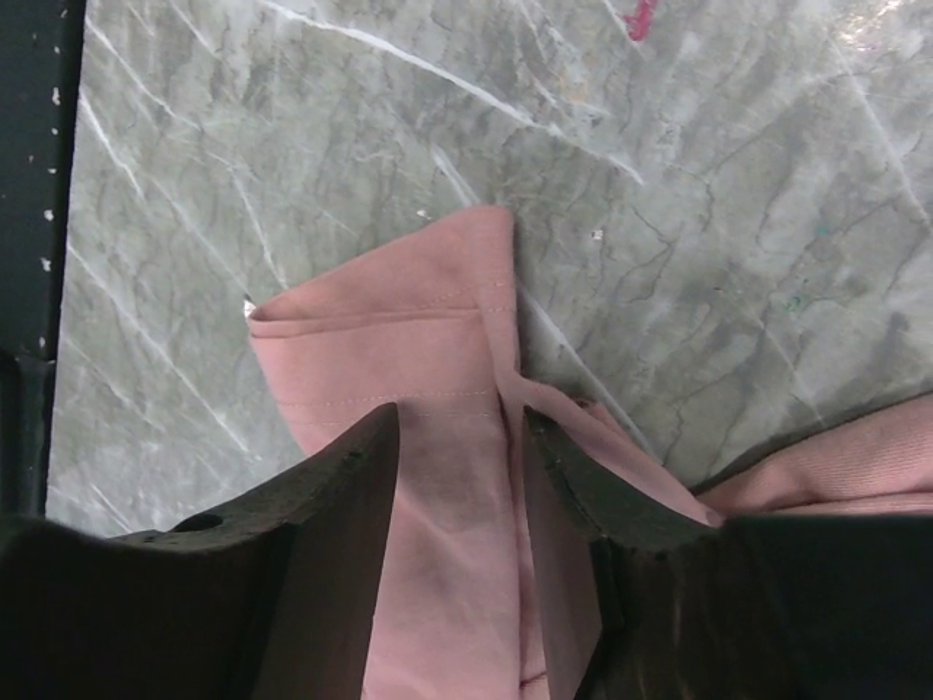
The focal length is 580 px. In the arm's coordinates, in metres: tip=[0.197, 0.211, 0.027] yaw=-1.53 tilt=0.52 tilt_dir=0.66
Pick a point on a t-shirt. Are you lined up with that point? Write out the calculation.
T-shirt: at (439, 336)
Going straight down, the gripper lands at: (464, 407)
Gap right in the picture ≈ -0.007 m
Gap up in the picture ≈ 0.018 m
Picture right, in the arm's axes = (cos(yaw), sin(yaw)) = (cos(-1.53), sin(-1.53)) = (0.041, -0.999)
Picture up, in the arm's axes = (-sin(yaw), cos(yaw)) = (0.999, 0.041)
Move = gap right × picture right + gap up × picture up = -0.007 × (0.041, -0.999) + 0.018 × (0.999, 0.041) = (0.018, 0.008) m
New position = tip + move = (0.197, 0.211) + (0.018, 0.008) = (0.215, 0.219) m
Distance to move = √(0.018² + 0.008²) = 0.01970 m
Lined up (within 0.02 m)? 0.01970 < 0.02, so yes
